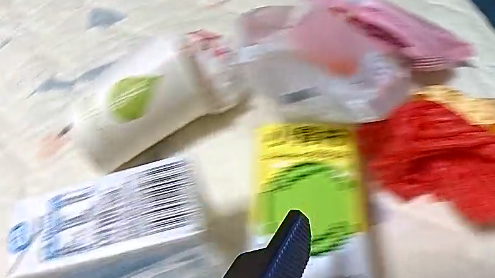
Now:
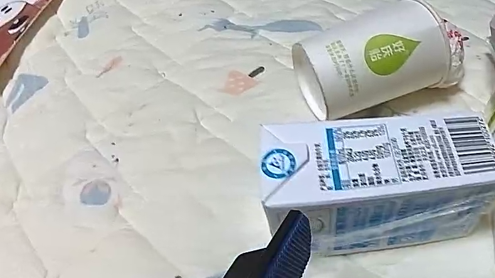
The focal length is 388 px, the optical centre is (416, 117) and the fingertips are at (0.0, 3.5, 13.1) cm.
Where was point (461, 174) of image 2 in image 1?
[145, 235]
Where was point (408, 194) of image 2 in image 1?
[102, 259]
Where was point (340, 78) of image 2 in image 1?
[96, 131]
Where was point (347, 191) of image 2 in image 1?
[57, 260]
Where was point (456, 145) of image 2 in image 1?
[152, 199]
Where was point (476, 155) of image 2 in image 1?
[167, 210]
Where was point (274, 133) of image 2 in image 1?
[24, 207]
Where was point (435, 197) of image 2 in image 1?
[138, 257]
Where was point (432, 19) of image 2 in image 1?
[171, 49]
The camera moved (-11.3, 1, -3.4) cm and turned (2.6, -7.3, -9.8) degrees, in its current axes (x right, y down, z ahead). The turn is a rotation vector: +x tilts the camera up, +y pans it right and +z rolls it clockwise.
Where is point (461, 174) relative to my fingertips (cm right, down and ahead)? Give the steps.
In image 1: (145, 235)
Lens distortion: too large to triangulate
Depth ~ 16.2 cm
Right of the camera = (x - centre x) * depth / focal length = (461 - 416) * 16.2 / 388 = 1.9 cm
Down from the camera = (y - centre y) * depth / focal length = (174 - 117) * 16.2 / 388 = 2.4 cm
From the fingertips = (right, down, depth) - fingertips = (1.9, 2.4, 16.2) - (0.0, 3.5, 13.1) = (1.9, -1.1, 3.1) cm
Between the fingers? no
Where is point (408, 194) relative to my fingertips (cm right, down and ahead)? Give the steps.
In image 1: (102, 259)
Lens distortion: too large to triangulate
Depth ~ 15.3 cm
Right of the camera = (x - centre x) * depth / focal length = (408 - 416) * 15.3 / 388 = -0.3 cm
Down from the camera = (y - centre y) * depth / focal length = (194 - 117) * 15.3 / 388 = 3.0 cm
From the fingertips = (right, down, depth) - fingertips = (-0.3, 3.0, 15.3) - (0.0, 3.5, 13.1) = (-0.3, -0.5, 2.2) cm
Between the fingers? no
